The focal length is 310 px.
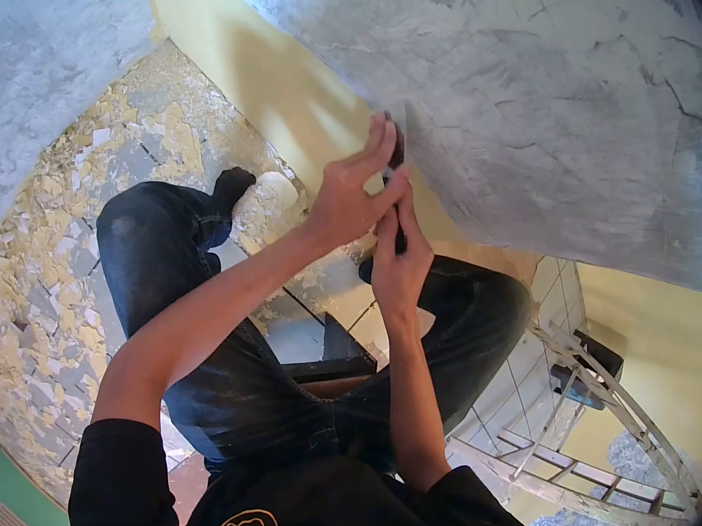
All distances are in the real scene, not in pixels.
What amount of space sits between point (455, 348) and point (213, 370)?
0.38 m

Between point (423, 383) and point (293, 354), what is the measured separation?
2.032ft

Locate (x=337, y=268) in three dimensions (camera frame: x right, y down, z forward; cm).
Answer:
(-4.1, 1.5, 91.5)

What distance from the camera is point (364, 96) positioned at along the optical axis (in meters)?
0.32

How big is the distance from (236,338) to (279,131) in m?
0.47

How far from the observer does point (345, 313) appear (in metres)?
0.96

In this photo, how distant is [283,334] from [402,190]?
69.7 centimetres

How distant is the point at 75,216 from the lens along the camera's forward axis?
1.951 feet

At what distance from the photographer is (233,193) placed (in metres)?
0.71

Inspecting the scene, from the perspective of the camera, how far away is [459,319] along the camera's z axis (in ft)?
1.64

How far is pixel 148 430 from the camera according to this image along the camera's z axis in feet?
0.68

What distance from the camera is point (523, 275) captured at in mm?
1208

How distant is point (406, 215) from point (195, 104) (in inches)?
28.52

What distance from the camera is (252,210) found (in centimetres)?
80.0

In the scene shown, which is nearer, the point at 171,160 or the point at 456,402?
the point at 456,402

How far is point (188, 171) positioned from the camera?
0.71 m

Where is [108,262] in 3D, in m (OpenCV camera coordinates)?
(-0.249, 0.001, 0.243)

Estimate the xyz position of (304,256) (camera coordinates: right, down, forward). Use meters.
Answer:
(-0.047, -0.006, 0.302)

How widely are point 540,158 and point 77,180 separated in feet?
3.29
